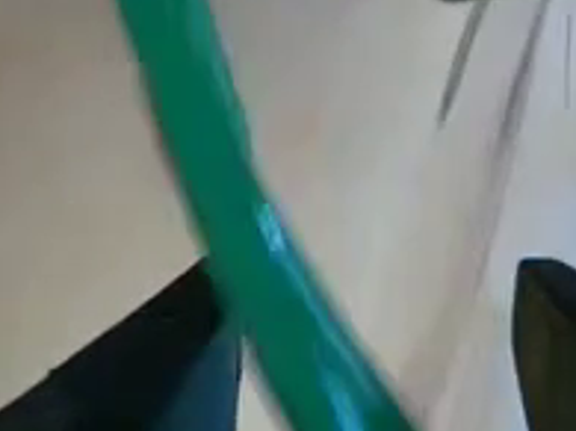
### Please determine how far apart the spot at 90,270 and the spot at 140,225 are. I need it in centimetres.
1.4 centimetres

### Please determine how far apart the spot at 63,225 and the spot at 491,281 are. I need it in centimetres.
8.6 centimetres

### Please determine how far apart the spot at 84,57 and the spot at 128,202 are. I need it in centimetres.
2.7 centimetres

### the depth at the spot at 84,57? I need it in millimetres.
165 millimetres

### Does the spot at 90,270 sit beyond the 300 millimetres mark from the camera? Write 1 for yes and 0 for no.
0

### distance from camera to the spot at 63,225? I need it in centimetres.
16.0 centimetres

